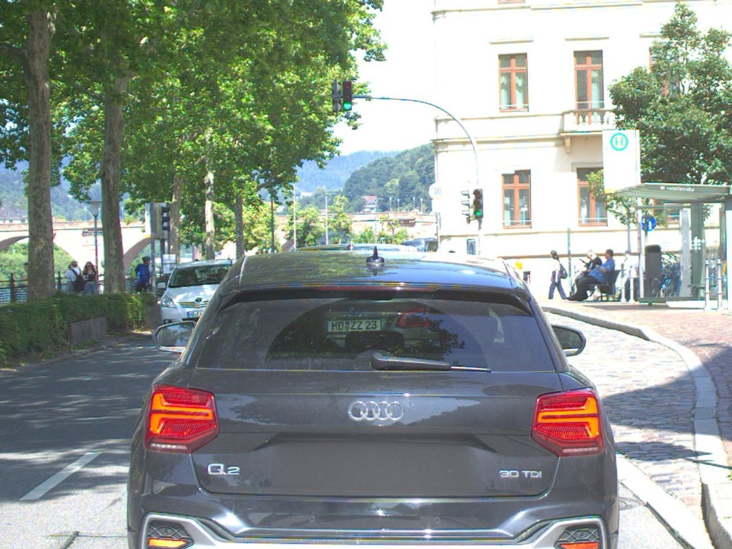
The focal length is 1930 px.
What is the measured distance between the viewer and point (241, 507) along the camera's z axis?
6.42m

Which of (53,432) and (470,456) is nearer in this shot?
(470,456)

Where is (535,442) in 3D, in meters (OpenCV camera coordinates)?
(0.56, 0.55, 6.39)

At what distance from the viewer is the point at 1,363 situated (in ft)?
94.5

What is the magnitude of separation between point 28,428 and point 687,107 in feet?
92.1

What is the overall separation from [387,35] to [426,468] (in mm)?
42479

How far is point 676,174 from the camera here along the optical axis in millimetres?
43446

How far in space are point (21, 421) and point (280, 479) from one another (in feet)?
40.9

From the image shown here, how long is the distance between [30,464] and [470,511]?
8.36 m

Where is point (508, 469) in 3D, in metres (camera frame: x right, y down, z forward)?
(0.48, 0.65, 6.48)

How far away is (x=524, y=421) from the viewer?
6364mm

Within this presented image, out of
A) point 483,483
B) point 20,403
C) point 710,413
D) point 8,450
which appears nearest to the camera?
point 483,483

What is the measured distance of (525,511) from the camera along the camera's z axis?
632cm

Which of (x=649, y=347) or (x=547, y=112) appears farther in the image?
(x=547, y=112)

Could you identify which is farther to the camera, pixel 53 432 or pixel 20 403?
pixel 20 403

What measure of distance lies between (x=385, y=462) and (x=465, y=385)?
1.21ft

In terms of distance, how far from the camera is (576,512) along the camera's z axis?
6476 millimetres

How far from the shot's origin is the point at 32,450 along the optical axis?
15125 mm

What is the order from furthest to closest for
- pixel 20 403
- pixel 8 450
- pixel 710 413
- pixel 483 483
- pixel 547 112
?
1. pixel 547 112
2. pixel 20 403
3. pixel 710 413
4. pixel 8 450
5. pixel 483 483

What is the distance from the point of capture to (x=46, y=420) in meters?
18.3

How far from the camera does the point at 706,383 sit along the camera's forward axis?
64.6 feet

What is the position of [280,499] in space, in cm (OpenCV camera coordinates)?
(-28, 73, 632)

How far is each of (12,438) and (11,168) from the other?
32816 millimetres
